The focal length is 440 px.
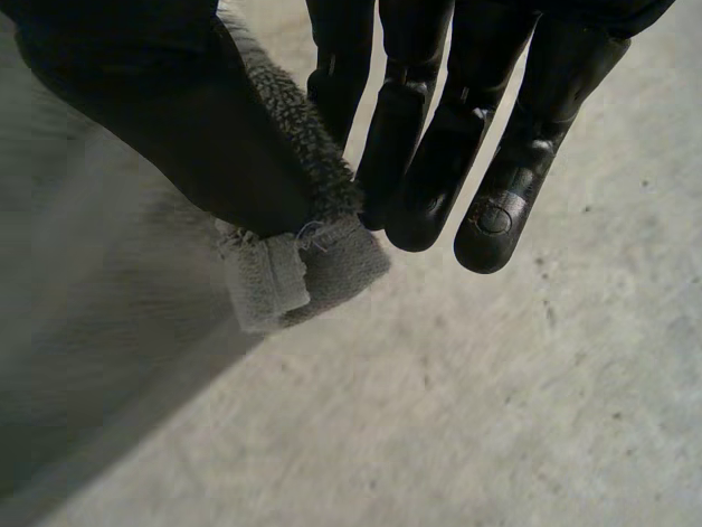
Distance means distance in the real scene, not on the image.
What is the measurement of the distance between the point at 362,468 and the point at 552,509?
29.8 centimetres

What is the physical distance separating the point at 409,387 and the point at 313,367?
143 millimetres

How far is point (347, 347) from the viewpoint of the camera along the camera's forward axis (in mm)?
582

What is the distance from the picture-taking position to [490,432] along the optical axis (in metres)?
0.62

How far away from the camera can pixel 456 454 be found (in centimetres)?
60.2

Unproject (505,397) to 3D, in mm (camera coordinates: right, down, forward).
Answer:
(225, 195, 639)

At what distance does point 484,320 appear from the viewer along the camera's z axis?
0.65 meters

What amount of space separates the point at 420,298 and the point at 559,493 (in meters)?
0.35

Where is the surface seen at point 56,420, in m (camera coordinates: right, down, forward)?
(-0.321, 0.171, 0.475)

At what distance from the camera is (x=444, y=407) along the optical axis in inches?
24.06

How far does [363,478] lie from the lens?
0.56 metres

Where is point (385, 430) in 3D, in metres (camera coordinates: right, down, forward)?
(0.045, 0.218, 0.577)

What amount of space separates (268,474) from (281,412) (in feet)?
0.24

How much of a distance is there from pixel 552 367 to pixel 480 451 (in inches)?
6.86

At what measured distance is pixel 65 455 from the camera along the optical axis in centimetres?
47.2

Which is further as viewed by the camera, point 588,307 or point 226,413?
point 588,307

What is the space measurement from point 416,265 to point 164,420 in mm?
381

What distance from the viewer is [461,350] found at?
632 mm

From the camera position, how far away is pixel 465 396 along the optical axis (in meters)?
0.62

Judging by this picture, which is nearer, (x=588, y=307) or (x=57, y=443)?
(x=57, y=443)
